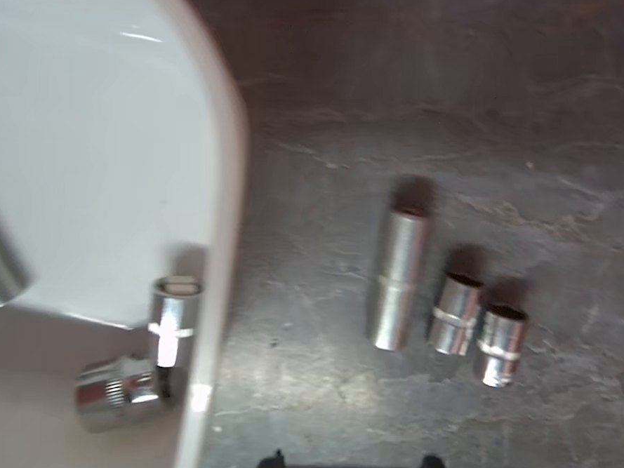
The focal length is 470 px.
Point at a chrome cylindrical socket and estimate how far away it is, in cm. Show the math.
Position in the image: (503, 319)
Opposite edges: (491, 386), (507, 306)
Span in the image = sqrt((507 - 491)^2 + (386 - 306)^2) = 82 px
Actual span: about 2.8 cm
Depth = focal length * actual span / span in the image = 470 * 2.8 / 82 = 16.0 cm
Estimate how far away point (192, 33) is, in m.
0.104
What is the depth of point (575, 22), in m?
0.164
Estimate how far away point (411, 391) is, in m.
0.193
